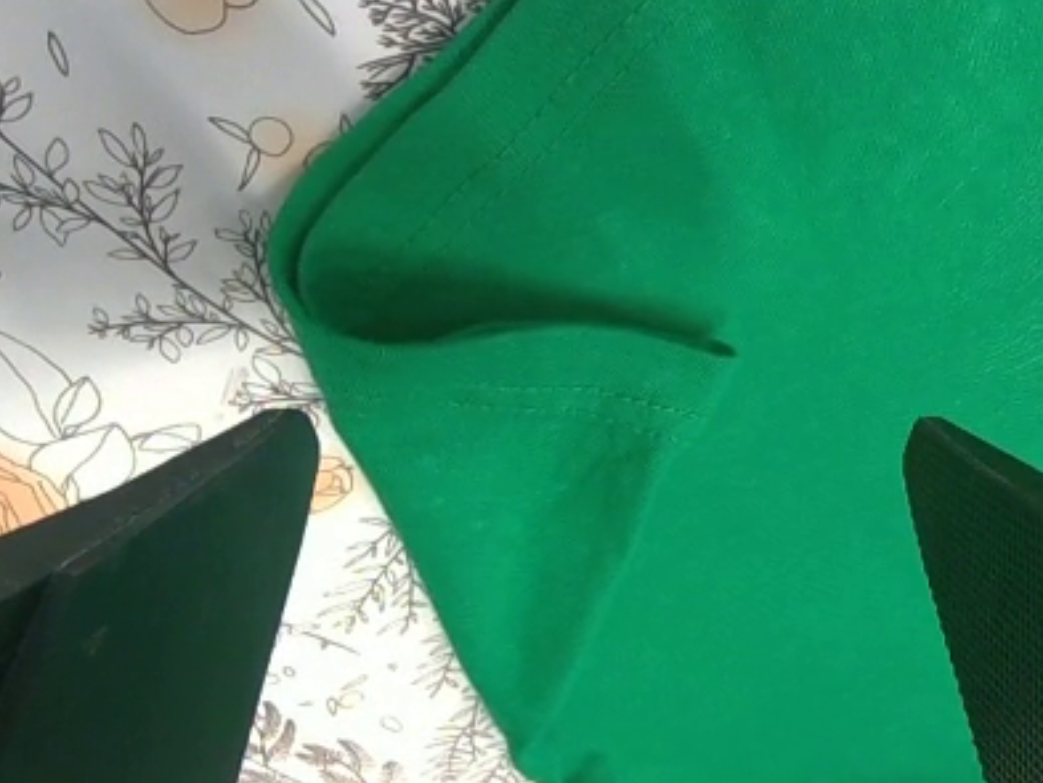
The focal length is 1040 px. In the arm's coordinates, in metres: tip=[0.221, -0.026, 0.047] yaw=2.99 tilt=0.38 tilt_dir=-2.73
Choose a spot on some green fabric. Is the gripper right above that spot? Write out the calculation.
Green fabric: at (993, 83)
Spot straight below the gripper: (539, 302)
Error right in the image ≈ 0.081 m
Error up in the image ≈ 0.028 m
Image right, in the arm's axes = (cos(yaw), sin(yaw)) = (cos(2.99), sin(2.99)) = (-0.989, 0.151)
Image up, in the arm's axes = (-sin(yaw), cos(yaw)) = (-0.151, -0.989)
Move = error right · image right + error up · image up = 0.081 · (-0.989, 0.151) + 0.028 · (-0.151, -0.989) = (-0.084, -0.015) m
Target = tip + move = (0.221, -0.026) + (-0.084, -0.015) = (0.137, -0.041) m
Length of the move = √((-0.084)² + (-0.015)²) = 0.085 m
Lined up (within 0.02 m)? 0.085 ≥ 0.02, so no
